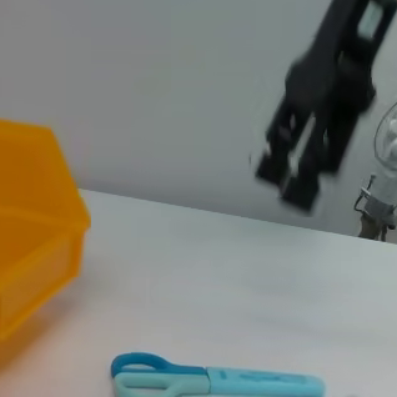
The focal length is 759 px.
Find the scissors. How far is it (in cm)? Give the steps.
Pixel: (209, 378)
Edge pixels: (110, 374), (307, 374)
Span in pixels = 307 - 110 = 197 px
True span ~ 11.8 cm
Distance = focal length * true span / span in pixels = 759 * 11.8 / 197 = 45.5 cm
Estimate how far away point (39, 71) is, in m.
0.84
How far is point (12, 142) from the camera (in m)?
0.51
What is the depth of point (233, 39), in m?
0.80
